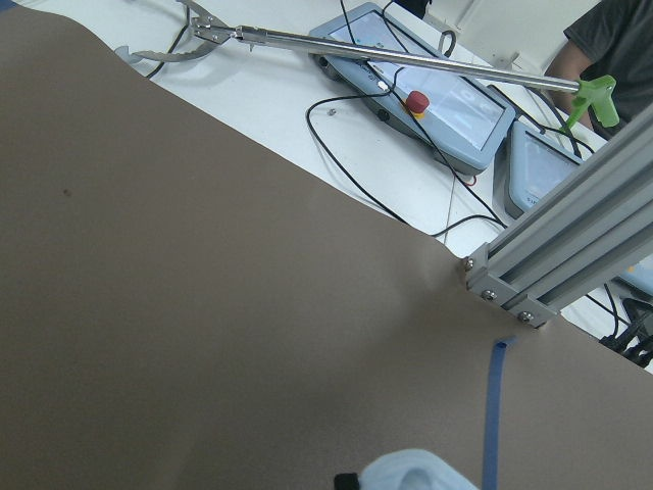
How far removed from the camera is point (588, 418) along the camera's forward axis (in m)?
0.33

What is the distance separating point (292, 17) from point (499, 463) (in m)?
0.69

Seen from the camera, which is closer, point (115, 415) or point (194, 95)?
point (115, 415)

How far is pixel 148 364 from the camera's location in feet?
0.72

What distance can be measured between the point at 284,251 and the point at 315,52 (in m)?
0.43

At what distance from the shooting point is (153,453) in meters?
0.20

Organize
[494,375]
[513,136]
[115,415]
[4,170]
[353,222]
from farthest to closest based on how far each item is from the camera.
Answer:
[513,136]
[353,222]
[494,375]
[4,170]
[115,415]

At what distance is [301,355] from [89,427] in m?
0.11

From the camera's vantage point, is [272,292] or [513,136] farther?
[513,136]

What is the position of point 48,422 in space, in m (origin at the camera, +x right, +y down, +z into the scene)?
(-0.112, 0.070, 0.190)

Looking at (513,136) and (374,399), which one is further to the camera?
(513,136)

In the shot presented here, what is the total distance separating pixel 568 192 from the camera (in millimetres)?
285

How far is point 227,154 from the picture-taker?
322mm

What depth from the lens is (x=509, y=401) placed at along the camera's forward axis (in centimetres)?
30.3

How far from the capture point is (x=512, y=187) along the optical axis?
0.64 meters

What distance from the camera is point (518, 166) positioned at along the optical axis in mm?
678

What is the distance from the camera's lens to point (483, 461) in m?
0.27

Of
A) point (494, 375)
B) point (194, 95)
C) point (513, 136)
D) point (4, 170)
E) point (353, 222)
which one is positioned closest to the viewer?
point (4, 170)

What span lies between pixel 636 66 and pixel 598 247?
1396 mm

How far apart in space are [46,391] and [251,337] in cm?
9.5

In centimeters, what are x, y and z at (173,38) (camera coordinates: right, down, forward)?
(-19.0, -26.1, 59.0)

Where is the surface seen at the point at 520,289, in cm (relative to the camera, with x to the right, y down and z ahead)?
(13.4, 2.9, 32.7)

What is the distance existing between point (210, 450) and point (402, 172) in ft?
1.47
